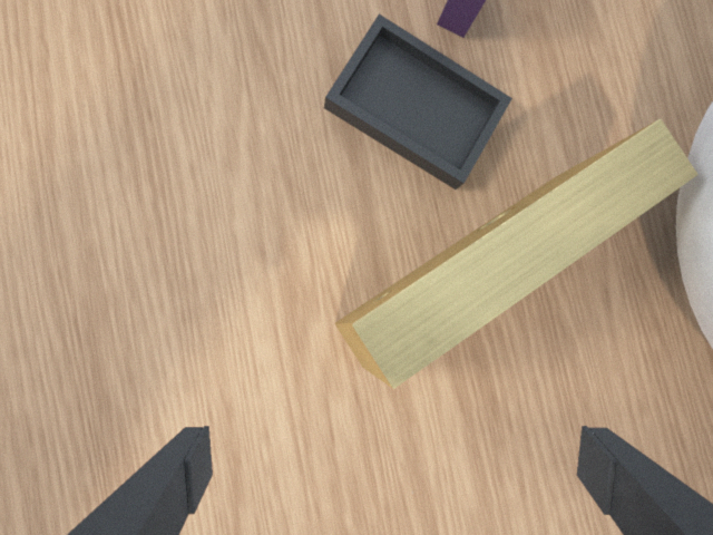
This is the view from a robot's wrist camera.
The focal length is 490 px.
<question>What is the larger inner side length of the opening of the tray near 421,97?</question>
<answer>71 mm</answer>
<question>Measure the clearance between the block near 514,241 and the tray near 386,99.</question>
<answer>23 mm</answer>
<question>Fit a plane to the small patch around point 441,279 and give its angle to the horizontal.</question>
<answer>0 degrees</answer>
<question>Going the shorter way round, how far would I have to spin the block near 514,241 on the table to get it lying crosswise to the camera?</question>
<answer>33 degrees</answer>
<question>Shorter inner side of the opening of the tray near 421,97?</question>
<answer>43 mm</answer>
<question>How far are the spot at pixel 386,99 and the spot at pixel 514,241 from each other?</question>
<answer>115 mm</answer>
